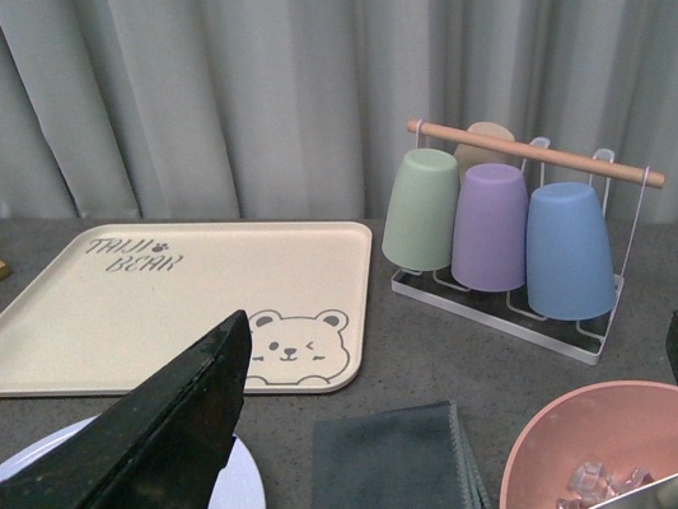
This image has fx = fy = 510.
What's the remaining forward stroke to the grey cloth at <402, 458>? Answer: 6.3 inches
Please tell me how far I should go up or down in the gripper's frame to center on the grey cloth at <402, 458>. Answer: down 11.1 inches
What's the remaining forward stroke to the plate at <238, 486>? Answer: 5.1 inches
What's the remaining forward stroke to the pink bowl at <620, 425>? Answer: 5.8 inches
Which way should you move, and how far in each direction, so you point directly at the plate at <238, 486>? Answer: left 5.0 inches and down 10.7 inches
